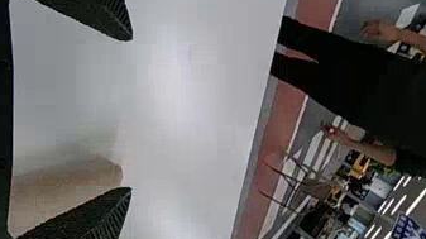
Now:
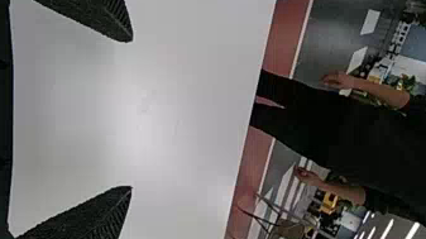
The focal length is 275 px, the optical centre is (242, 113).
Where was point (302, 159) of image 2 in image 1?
[337, 119]
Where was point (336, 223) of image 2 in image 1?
[365, 188]
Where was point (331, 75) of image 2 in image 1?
[371, 25]
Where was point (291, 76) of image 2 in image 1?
[330, 30]
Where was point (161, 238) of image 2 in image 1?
[177, 167]
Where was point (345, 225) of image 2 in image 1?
[374, 191]
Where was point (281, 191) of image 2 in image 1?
[311, 152]
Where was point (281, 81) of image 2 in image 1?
[315, 33]
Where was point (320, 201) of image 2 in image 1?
[350, 165]
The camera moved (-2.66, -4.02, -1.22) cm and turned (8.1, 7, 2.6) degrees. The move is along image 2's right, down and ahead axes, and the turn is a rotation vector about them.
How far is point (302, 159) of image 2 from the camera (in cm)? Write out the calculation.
Same point in image 1: (337, 119)
Lens distortion: small
Corrected for the turn = (337, 119) rotated by (-8.1, -7, -2.6) degrees = (303, 154)
Disparity in y = 154 − 159 = -5 px, too small to triangulate
Estimated depth ≈ 539.9 cm
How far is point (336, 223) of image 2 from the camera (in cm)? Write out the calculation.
Same point in image 1: (365, 188)
Lens distortion: small
Corrected for the turn = (365, 188) rotated by (-8.1, -7, -2.6) degrees = (335, 222)
Disparity in x = 335 − 336 = -1 px, too small to triangulate
Estimated depth ≈ 769.5 cm
